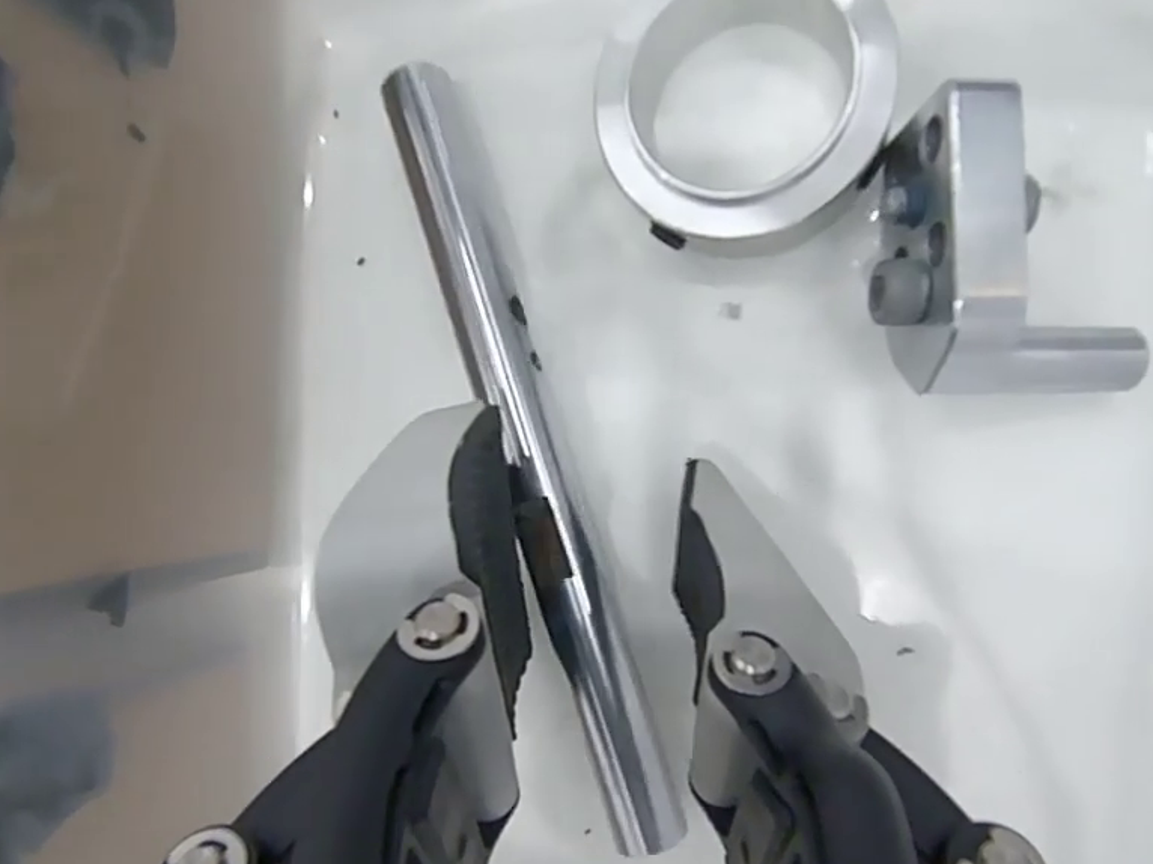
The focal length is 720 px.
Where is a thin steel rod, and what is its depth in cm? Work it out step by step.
Pixel: (512, 337)
Edges: (414, 64), (657, 852)
Size in pixels = √((657 - 414)² + (852 - 64)²) = 825 px
Real size ≈ 15.0 cm
Depth = focal length × real size / size in pixels = 720 × 15.0 / 825 = 13.1 cm
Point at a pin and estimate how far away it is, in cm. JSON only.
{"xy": [979, 264], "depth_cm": 9.6}
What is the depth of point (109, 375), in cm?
12.0
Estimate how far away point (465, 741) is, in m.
0.087
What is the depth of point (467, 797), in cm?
8.9
